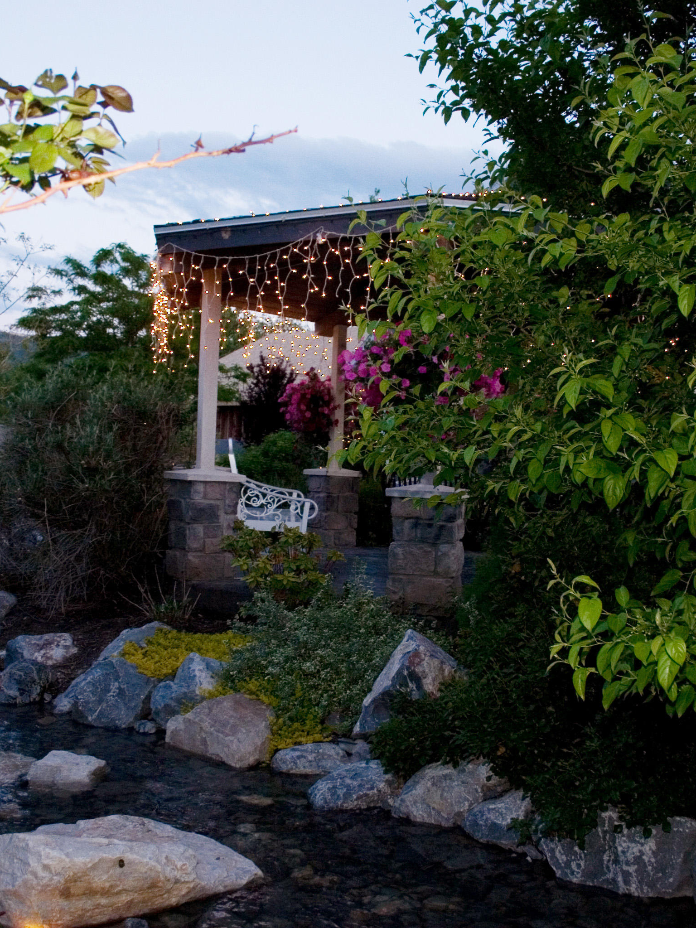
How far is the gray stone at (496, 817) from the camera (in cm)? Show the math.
Edges: (464, 816), (527, 816)
True size ≈ 29.2 cm
Size in the image = 527 - 464 = 63 px
Focal length ≈ 980 px
Depth = focal length · true size / size in the image = 980 · 29.2 / 63 = 454.2 cm
